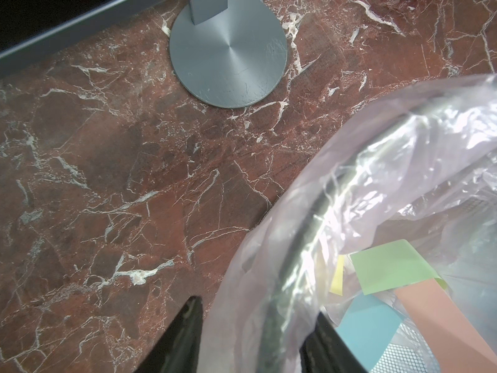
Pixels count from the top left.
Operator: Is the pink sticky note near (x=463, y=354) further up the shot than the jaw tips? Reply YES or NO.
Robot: NO
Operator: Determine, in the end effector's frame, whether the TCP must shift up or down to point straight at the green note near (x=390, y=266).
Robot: down
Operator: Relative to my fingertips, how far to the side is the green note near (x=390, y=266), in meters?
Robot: 0.138 meters right
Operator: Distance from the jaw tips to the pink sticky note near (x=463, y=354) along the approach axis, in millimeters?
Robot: about 26 millimeters
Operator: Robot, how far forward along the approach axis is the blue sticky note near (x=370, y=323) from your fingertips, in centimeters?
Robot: about 8.3 centimeters
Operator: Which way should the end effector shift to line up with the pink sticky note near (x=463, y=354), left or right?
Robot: right
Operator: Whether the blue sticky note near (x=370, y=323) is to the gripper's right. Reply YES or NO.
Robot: YES
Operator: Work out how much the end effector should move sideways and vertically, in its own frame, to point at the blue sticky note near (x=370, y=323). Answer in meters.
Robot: 0.139 meters right, then 0.150 meters down
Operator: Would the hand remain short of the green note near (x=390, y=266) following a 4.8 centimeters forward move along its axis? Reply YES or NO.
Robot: YES
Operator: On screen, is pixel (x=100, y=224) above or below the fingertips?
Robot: above
